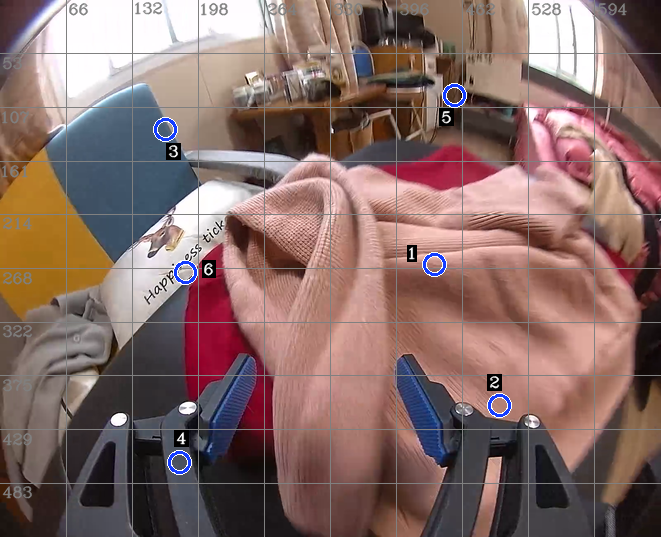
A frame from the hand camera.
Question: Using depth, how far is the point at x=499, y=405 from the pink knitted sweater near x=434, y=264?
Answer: around 107 mm

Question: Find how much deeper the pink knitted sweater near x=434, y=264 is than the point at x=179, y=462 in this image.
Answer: around 118 mm

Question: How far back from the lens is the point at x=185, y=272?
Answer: around 467 mm

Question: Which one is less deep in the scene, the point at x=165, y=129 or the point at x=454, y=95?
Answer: the point at x=165, y=129

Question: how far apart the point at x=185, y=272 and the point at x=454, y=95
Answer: around 2327 mm

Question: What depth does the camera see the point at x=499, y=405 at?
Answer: around 124 mm

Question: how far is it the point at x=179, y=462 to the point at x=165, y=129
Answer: around 871 mm

